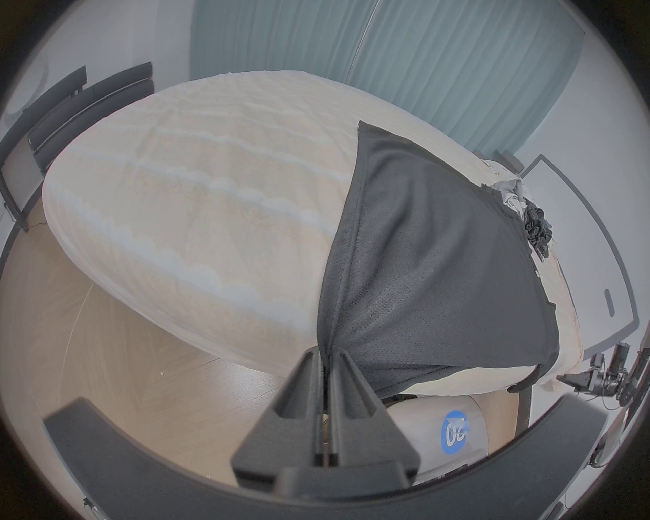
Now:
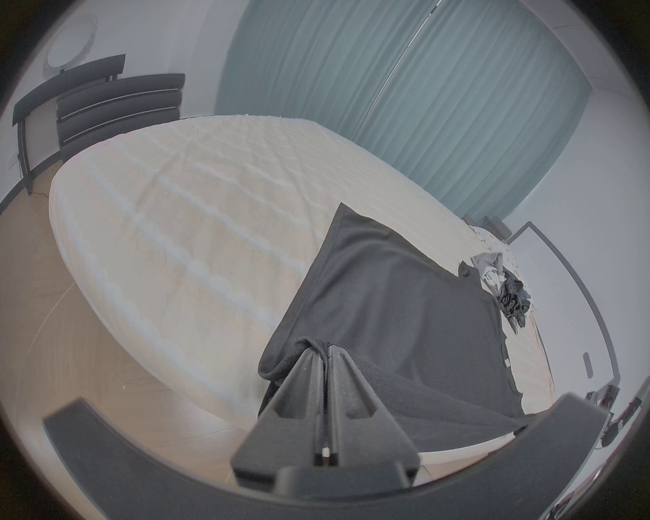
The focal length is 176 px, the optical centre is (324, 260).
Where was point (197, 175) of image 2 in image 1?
[198, 118]
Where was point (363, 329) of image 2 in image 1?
[420, 228]
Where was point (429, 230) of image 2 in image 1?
[446, 156]
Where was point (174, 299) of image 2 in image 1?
[197, 218]
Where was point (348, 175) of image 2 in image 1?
[353, 107]
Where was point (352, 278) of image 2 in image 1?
[393, 183]
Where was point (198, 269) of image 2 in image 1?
[222, 185]
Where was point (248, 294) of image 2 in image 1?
[287, 200]
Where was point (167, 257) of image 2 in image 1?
[182, 182]
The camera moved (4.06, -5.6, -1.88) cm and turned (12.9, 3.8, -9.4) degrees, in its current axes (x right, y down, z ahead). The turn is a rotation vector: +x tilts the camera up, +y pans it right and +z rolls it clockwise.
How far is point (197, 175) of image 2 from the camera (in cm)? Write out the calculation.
Match in image 1: (198, 118)
Lens distortion: too large to triangulate
Depth by eye: about 23.4 cm
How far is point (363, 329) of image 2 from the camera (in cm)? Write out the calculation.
Match in image 1: (420, 228)
Lens distortion: too large to triangulate
Depth by eye: about 18.3 cm
